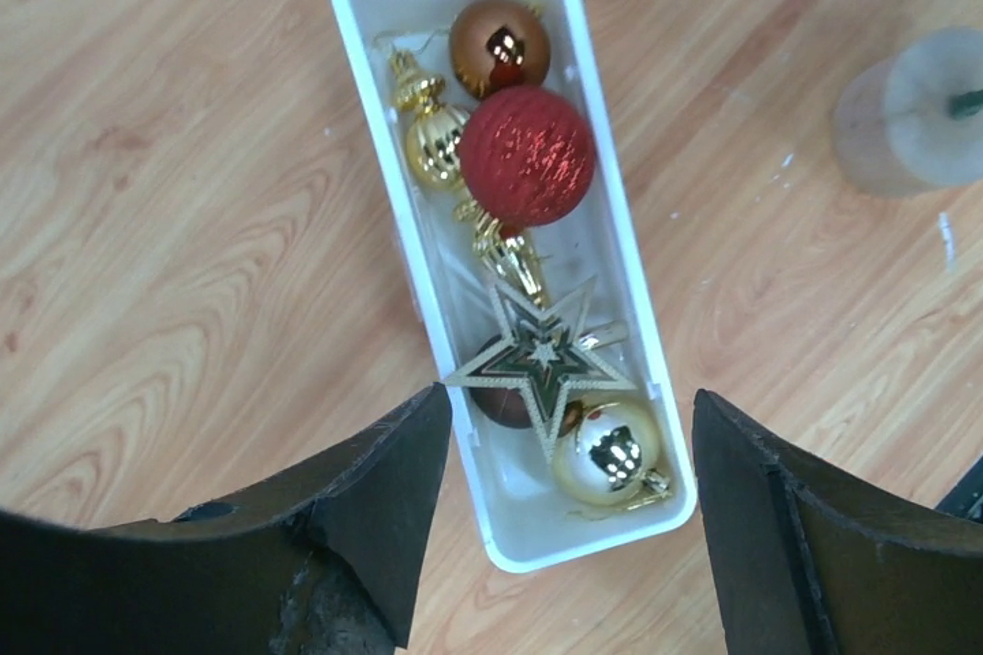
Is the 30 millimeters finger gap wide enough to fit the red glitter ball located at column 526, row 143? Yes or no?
No
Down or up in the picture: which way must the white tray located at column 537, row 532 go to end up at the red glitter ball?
Up
